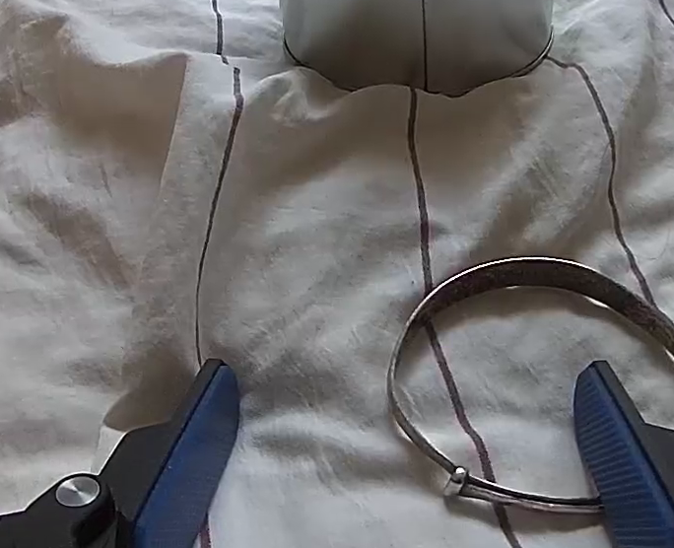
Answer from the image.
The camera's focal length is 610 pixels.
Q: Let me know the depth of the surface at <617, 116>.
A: around 148 millimeters
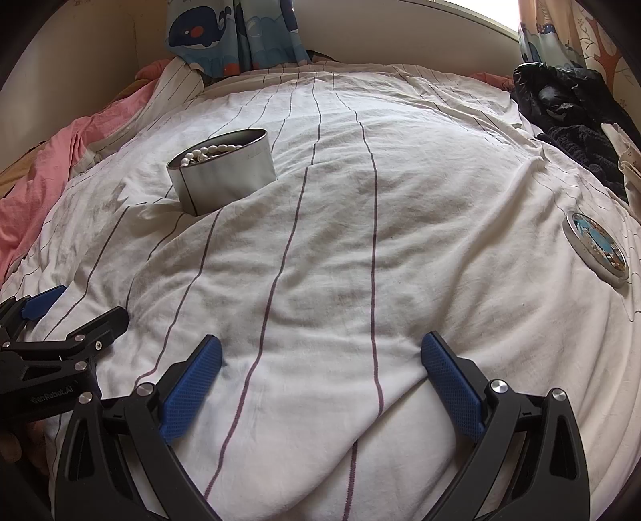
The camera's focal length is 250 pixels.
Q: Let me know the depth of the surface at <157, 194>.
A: around 213 millimeters
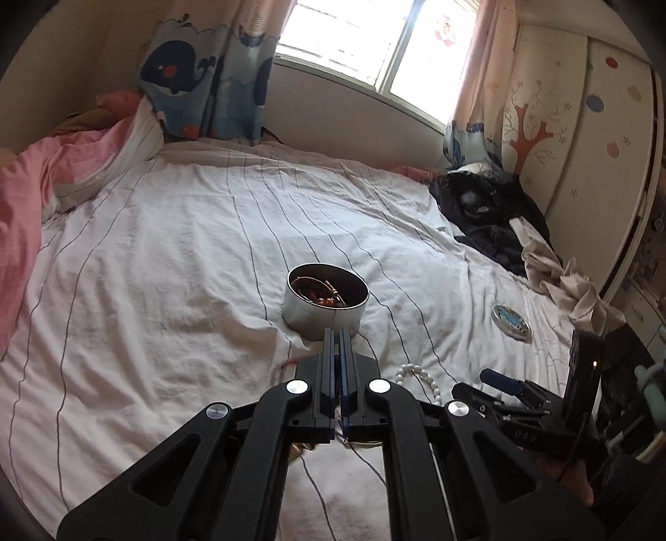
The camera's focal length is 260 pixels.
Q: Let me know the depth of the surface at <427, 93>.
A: around 1197 millimeters
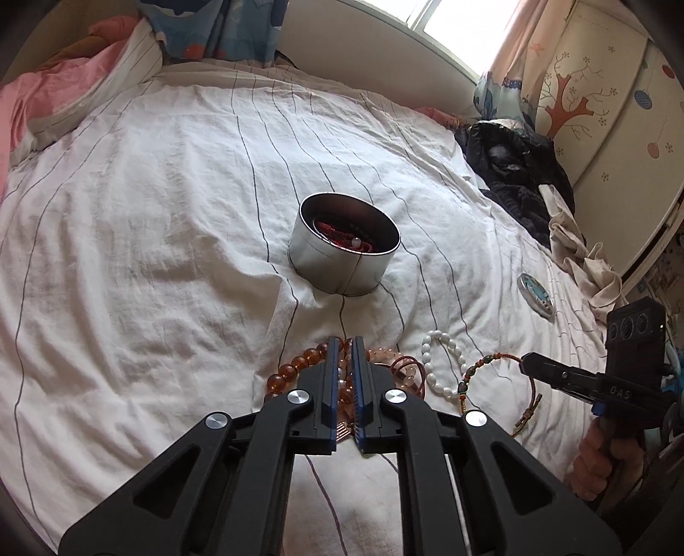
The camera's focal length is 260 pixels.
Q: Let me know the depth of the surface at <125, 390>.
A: around 102 millimeters
